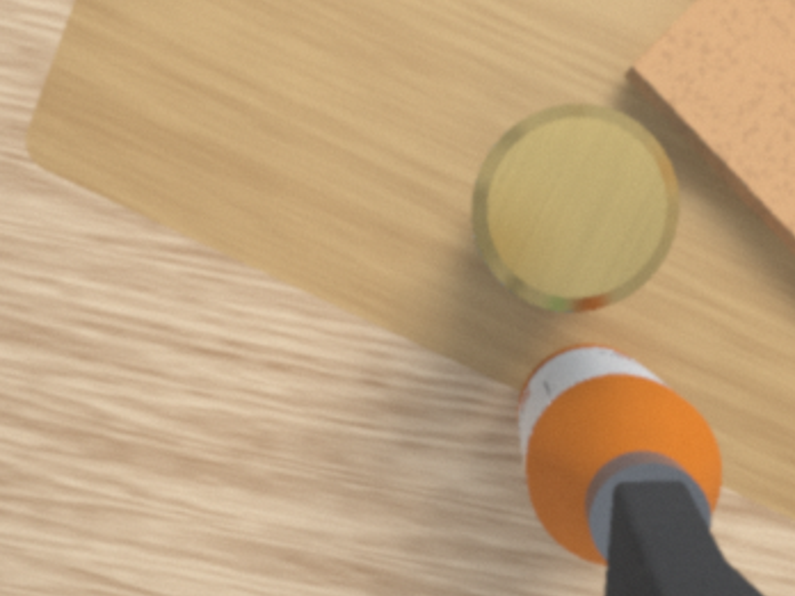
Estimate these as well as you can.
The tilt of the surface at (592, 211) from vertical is 90 deg.
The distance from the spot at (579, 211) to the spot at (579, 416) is 0.062 metres.
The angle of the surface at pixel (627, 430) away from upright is 29 deg.
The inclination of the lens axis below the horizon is 83 deg.
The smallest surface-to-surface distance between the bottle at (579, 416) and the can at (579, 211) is 0.024 metres.
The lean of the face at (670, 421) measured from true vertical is 29 deg.
